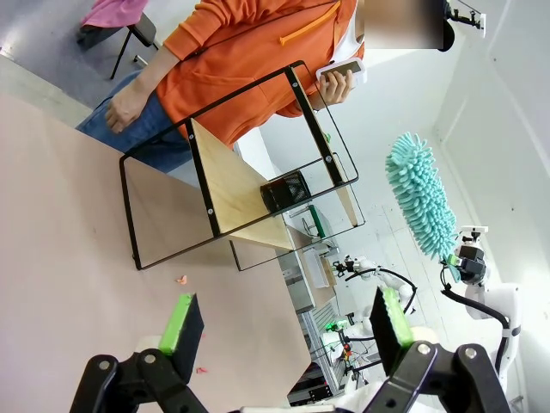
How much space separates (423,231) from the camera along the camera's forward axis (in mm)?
554

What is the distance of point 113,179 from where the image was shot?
467mm

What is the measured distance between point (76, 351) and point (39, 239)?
0.14 m

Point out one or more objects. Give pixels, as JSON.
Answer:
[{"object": "phone", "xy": [339, 70]}]

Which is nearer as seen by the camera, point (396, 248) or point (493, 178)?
point (493, 178)

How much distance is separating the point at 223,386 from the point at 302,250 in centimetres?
157.6

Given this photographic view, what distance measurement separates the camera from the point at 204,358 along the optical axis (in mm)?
512

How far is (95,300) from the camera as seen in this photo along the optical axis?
34.4 cm

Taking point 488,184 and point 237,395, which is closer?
point 237,395

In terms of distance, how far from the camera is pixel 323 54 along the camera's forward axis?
649mm

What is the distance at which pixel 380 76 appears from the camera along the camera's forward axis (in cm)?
211.5

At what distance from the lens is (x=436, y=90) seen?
2.43 m

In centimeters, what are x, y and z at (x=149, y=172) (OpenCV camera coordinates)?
(-25.6, -7.9, 59.5)

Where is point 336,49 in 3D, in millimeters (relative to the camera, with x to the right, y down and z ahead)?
(147, -389, 670)

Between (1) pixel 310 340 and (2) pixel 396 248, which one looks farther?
(2) pixel 396 248

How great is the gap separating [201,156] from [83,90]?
1339 mm

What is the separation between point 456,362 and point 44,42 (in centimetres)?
177.9

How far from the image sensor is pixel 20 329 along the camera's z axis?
8.69 inches
